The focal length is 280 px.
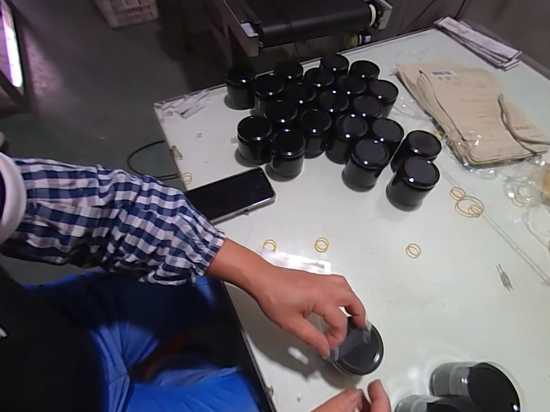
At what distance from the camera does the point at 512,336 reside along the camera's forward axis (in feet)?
1.38

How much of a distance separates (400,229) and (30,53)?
235.5 cm

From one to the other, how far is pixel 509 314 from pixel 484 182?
0.26m

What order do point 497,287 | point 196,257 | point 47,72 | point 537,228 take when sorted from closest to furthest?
1. point 196,257
2. point 497,287
3. point 537,228
4. point 47,72

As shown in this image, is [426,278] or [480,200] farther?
[480,200]

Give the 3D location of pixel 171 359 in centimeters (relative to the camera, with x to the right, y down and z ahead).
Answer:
(-26.0, 38.6, 71.4)

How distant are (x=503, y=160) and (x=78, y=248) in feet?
2.40

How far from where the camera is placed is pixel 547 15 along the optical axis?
108.5 centimetres

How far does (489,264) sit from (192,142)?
1.967 ft

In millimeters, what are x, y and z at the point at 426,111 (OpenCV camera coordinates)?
(347, -217, 652)

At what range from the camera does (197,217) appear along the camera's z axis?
33.3 centimetres

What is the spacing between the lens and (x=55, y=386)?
388 mm

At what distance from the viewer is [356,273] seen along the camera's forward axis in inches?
18.36

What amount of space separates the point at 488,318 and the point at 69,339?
63.0cm

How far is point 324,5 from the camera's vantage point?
90.6 centimetres

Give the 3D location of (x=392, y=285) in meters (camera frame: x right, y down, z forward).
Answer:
(0.191, 0.128, 0.461)

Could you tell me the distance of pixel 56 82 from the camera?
167.9 centimetres

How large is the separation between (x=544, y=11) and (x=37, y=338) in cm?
179.5

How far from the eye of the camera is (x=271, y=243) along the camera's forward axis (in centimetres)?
48.7

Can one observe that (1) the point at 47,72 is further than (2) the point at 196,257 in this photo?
Yes

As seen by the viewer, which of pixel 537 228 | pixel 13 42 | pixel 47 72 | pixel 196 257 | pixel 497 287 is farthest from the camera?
pixel 13 42

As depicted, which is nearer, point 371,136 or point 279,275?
point 279,275

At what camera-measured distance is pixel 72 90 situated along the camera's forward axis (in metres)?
1.67
